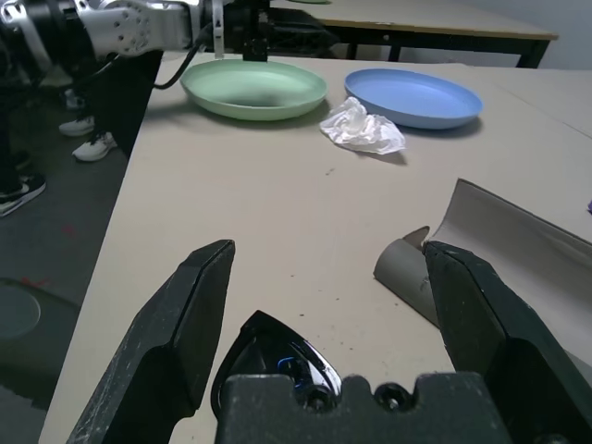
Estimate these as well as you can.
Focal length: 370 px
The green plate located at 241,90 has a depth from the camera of 49.1 centimeters.
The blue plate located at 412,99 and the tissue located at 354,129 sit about 17.5 centimeters from each other.
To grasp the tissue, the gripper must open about 4.7 centimeters.
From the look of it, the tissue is 39.8 centimeters from the camera.
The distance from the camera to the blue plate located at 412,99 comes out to 51.9 centimeters.
